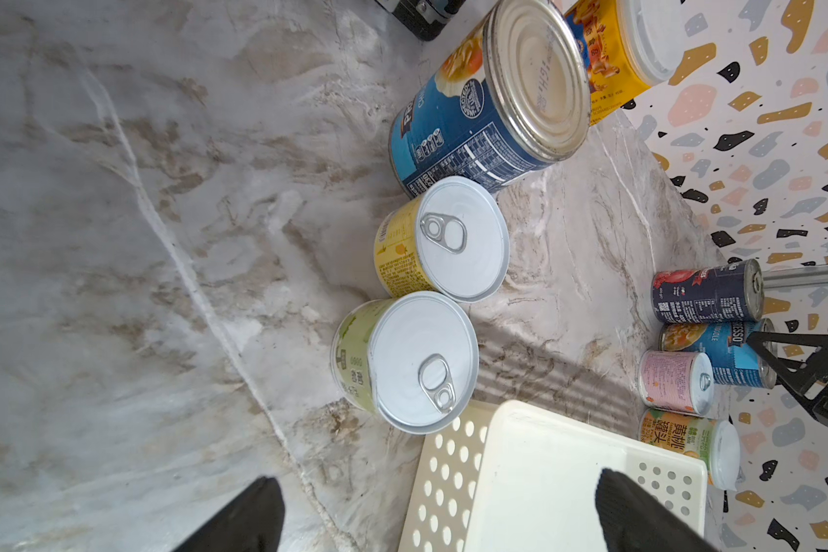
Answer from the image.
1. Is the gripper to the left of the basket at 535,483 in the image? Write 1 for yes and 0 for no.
1
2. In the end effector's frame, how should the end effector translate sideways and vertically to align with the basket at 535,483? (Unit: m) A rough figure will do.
0.09 right, 0.20 down
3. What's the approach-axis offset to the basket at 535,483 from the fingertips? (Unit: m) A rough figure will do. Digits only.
0.15
